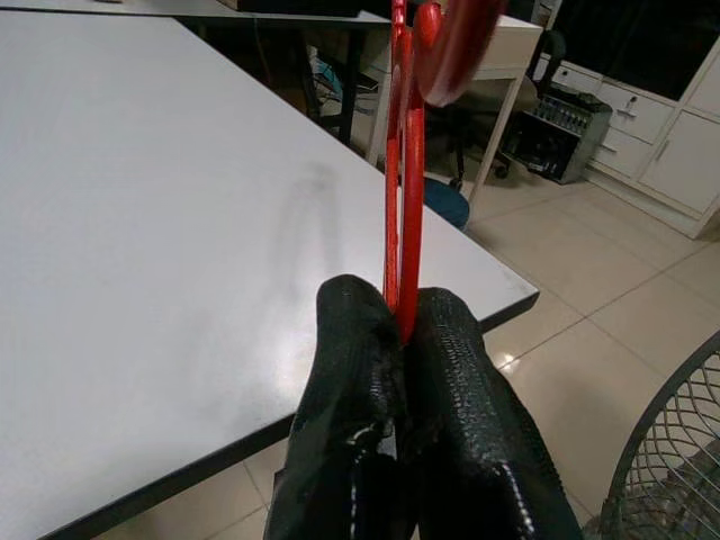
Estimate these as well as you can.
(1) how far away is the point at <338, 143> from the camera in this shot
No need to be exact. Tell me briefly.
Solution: Estimated at 432 mm.
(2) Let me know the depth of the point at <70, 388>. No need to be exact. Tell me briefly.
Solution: The camera is 187 mm from the point at <70, 388>.
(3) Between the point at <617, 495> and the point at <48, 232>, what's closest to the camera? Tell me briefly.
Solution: Closer: the point at <48, 232>
